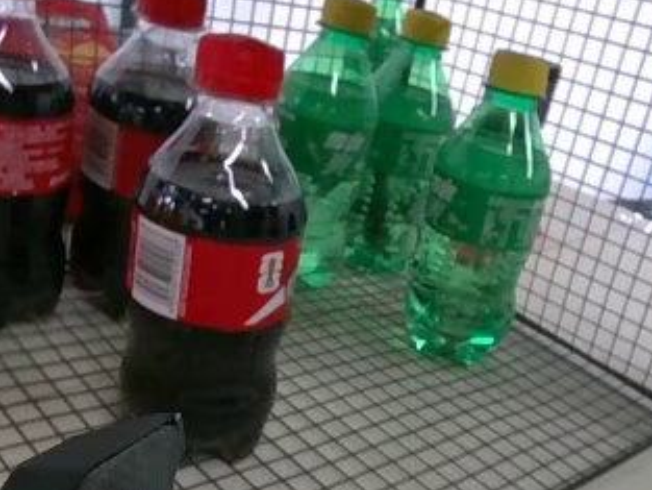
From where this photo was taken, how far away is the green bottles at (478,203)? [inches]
15.6
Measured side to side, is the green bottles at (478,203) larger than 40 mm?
yes
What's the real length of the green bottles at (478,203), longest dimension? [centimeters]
15.7
